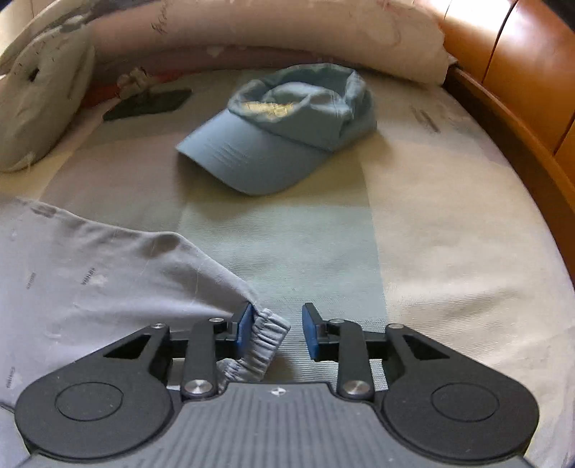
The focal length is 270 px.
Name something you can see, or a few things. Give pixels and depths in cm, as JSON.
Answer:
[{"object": "elastic waistband", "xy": [266, 340], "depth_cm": 16.0}]

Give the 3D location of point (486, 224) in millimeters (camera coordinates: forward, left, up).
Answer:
(235, -227, 25)

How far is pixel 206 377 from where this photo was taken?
60mm

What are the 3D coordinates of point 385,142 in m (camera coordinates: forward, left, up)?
(0.307, -0.132, 0.135)

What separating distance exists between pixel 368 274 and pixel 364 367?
14.4cm

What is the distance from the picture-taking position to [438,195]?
25.6 cm

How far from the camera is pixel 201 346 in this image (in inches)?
2.98

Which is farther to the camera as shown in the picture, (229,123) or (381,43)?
(381,43)

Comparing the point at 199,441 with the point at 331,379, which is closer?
the point at 199,441

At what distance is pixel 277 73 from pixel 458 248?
1.024 feet

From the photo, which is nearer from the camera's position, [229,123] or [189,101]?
[229,123]

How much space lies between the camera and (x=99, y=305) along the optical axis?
175 mm

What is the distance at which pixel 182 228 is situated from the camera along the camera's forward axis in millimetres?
221

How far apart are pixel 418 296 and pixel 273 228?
131mm

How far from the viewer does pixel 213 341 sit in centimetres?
8.0

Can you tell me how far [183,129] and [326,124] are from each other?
188 mm

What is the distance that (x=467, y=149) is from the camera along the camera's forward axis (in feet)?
1.051

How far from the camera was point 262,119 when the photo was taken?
25.3cm
